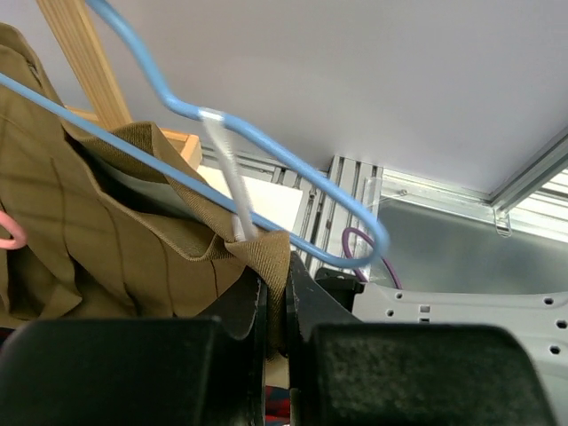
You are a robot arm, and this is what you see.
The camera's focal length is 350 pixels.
camera depth of point (457, 47) (millimeters) ... 403
camera range to point (314, 151) (millimeters) ... 612
depth at point (374, 74) (millimeters) ... 460
distance from camera to point (409, 82) (millimeters) ... 457
d(point (374, 74), point (314, 151)) (millimeters) ... 182
point (181, 29) depth (from camera) (millimeters) ... 473
point (547, 175) depth (from camera) (millimeters) ... 502
camera depth of point (287, 104) (millimeters) ... 538
